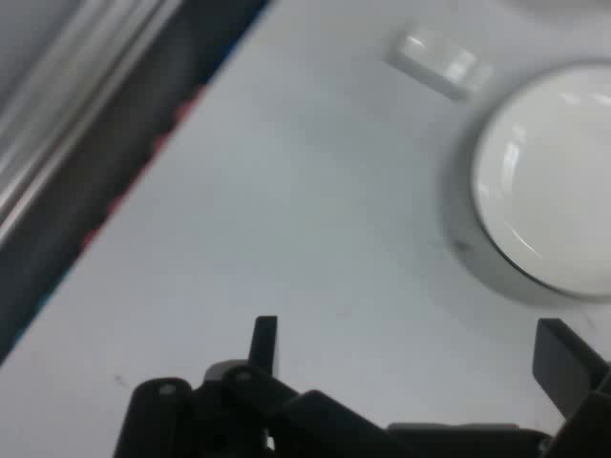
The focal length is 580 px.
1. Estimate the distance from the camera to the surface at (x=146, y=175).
roughly 49.6 cm
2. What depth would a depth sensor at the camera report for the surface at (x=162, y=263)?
roughly 48.1 cm
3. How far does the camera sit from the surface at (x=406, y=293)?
roughly 44.9 cm
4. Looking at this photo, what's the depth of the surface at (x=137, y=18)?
roughly 44.7 cm
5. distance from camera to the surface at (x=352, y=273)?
roughly 45.7 cm
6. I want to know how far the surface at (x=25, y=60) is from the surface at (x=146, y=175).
roughly 12.7 cm
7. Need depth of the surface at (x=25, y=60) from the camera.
roughly 46.2 cm
